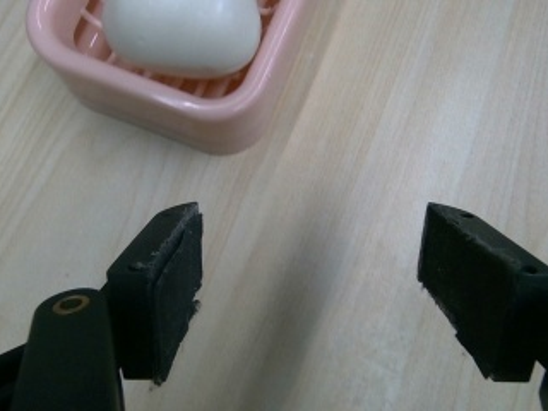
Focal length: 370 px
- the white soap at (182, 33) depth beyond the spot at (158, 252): 0.041m.
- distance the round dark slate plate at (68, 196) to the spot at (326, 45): Not visible.
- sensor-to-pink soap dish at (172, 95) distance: 0.122m.
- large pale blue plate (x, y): Large pale blue plate not found.
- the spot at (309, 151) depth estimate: 0.155m.
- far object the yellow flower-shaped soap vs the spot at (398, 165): No yellow flower-shaped soap in this image.
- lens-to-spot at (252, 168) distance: 0.153m.
